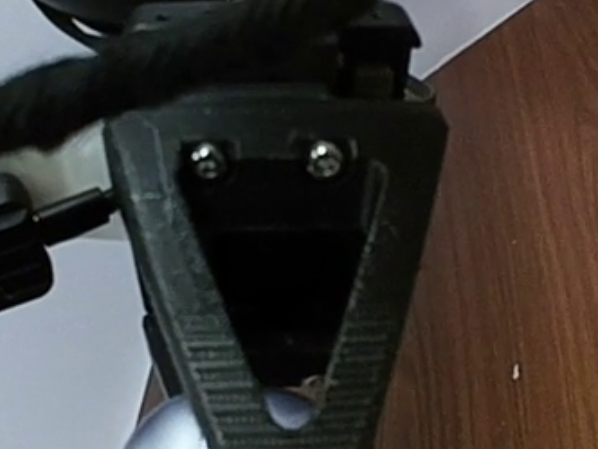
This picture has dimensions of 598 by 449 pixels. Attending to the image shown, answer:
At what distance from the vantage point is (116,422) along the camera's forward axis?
2.412 feet

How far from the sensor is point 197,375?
8.8 centimetres

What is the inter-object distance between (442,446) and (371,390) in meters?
0.323

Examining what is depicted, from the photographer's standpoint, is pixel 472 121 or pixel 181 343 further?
pixel 472 121

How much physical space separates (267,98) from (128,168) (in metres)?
0.030

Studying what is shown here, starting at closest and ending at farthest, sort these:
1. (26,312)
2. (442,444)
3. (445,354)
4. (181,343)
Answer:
1. (181,343)
2. (442,444)
3. (445,354)
4. (26,312)

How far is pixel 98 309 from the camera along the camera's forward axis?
80.0 centimetres

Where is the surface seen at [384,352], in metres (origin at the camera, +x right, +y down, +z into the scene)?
(0.014, 0.020, 0.093)

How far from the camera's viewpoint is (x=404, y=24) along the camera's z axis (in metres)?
0.125

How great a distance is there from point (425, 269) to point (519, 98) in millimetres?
172

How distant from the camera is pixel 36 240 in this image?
138 mm

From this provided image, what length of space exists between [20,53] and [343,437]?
2.657 ft

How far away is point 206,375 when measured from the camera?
8.8 centimetres

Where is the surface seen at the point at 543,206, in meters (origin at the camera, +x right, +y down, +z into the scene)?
(0.178, -0.013, 0.420)

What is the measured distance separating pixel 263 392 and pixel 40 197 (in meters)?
0.084

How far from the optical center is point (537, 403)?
34.0 cm

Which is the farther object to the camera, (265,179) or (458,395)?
(458,395)

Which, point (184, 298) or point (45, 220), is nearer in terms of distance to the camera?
point (184, 298)

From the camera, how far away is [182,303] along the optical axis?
9.2 centimetres

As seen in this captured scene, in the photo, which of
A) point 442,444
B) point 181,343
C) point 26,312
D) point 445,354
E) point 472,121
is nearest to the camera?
point 181,343

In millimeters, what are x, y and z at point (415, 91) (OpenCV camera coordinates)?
(28, -32, 142)

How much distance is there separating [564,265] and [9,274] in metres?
0.345

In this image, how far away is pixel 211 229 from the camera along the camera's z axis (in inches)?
4.55
